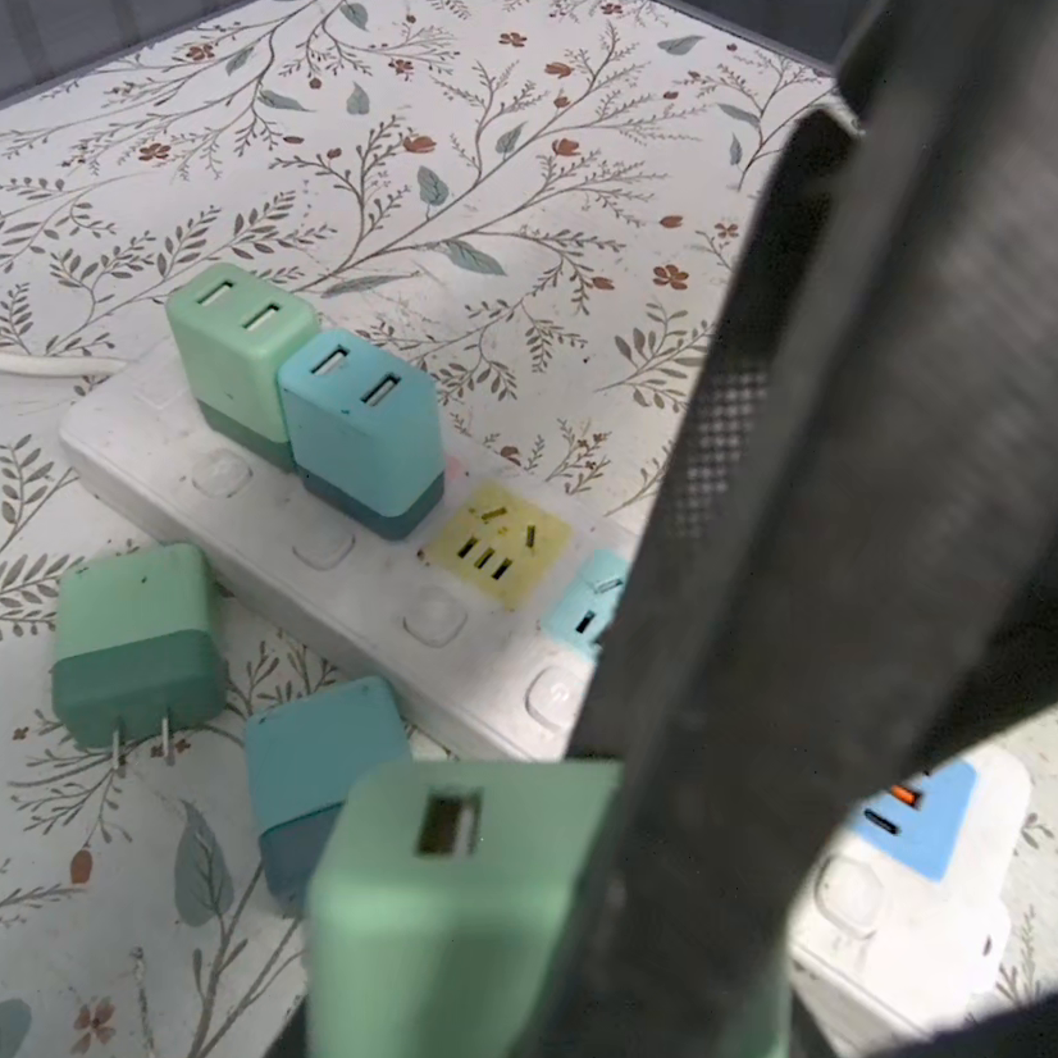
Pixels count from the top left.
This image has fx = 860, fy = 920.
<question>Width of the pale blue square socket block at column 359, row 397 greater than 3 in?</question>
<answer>nope</answer>
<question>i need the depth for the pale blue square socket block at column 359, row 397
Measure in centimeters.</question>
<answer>around 23.0 cm</answer>
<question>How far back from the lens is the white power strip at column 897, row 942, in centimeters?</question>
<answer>around 20.2 cm</answer>
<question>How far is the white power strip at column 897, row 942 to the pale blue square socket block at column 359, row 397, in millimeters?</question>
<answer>around 182 mm</answer>
